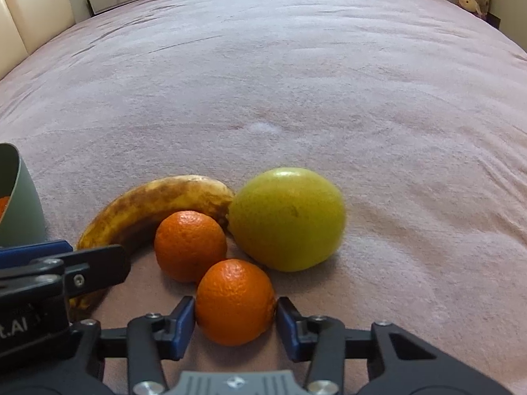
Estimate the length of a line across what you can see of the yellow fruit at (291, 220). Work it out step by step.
True size ≈ 6.1 cm
Endpoints: (245, 185), (333, 252)
Apparent size = √((333 - 245)² + (252 - 185)²) = 111 px
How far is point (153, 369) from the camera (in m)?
0.07
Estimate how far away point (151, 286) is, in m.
0.19
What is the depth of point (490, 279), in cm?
14.3
